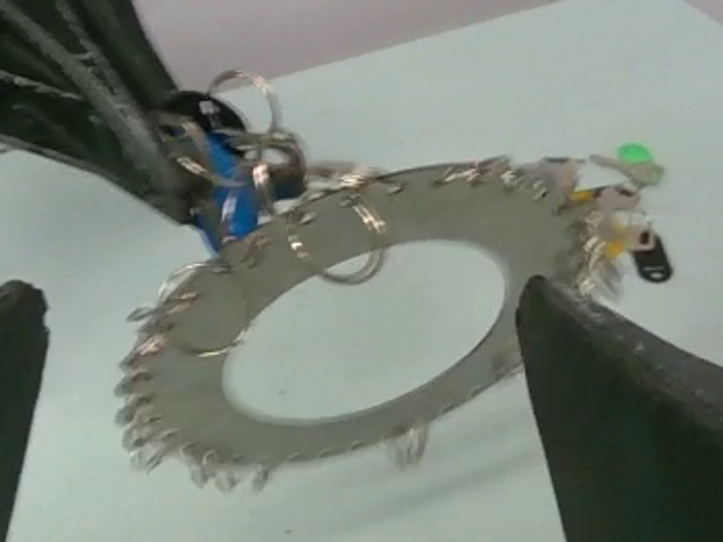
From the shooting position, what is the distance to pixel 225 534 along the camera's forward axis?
46.6cm

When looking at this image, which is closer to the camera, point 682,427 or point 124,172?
point 682,427

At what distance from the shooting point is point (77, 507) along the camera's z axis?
18.95 inches

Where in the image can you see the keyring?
[213, 316]

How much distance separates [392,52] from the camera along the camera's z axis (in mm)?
806

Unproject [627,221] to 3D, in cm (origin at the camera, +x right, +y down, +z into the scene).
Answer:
(17.9, -3.5, 62.1)

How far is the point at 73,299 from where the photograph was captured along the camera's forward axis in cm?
59.6

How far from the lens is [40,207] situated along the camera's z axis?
2.200 feet

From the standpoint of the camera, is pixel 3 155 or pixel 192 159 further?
pixel 3 155

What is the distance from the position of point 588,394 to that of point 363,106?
646 mm

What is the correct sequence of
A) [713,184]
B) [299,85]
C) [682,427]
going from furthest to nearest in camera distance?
1. [299,85]
2. [713,184]
3. [682,427]

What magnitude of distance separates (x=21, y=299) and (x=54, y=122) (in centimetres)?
9.6

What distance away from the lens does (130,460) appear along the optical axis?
49.9 cm

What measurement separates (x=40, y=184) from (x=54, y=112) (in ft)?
1.69

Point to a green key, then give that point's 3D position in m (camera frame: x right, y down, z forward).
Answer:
(635,157), at (0.201, -0.085, 0.671)

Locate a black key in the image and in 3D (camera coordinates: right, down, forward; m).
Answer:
(649, 254), at (0.187, -0.012, 0.598)

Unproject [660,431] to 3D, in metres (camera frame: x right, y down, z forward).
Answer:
(0.032, 0.017, 0.100)

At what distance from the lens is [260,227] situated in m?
0.20

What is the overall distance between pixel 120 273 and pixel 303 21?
13.82 inches

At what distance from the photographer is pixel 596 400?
11.9 centimetres
